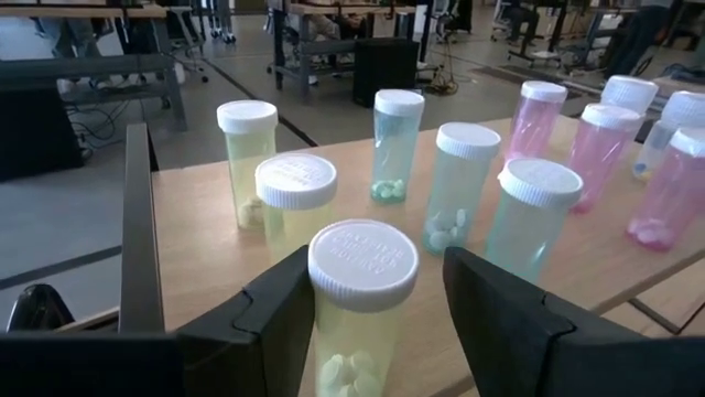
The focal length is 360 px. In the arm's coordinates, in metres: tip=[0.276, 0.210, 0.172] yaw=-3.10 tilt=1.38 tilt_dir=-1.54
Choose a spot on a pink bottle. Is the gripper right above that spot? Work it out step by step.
Pink bottle: at (681, 165)
Spot straight below the gripper: (387, 263)
Error right in the picture ≈ 0.164 m
Error up in the picture ≈ 0.088 m
Picture right, in the arm's axes = (cos(yaw), sin(yaw)) = (cos(-3.10), sin(-3.10)) = (-0.999, -0.042)
Picture up, in the arm's axes = (-sin(yaw), cos(yaw)) = (0.042, -0.999)
Move = error right × picture right + error up × picture up = 0.164 × (-0.999, -0.042) + 0.088 × (0.042, -0.999) = (-0.160, -0.095) m
Target = tip + move = (0.276, 0.210) + (-0.160, -0.095) = (0.116, 0.115) m
Length of the move = √((-0.160)² + (-0.095)²) = 0.186 m
Lined up (within 0.02 m)? 0.186 ≥ 0.02, so no
